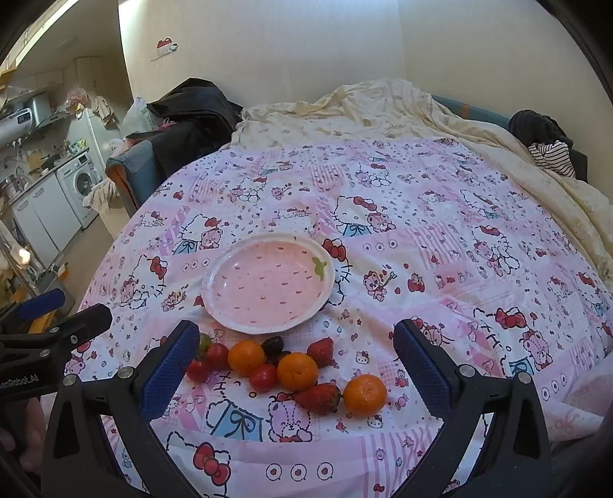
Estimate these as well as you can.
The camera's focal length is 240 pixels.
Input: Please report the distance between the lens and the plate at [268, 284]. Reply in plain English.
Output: 14.2 inches or so.
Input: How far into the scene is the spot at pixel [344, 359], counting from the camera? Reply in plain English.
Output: About 9.8 inches.
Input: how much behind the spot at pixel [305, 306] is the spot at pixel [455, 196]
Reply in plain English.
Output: The spot at pixel [455, 196] is farther by 5.4 inches.
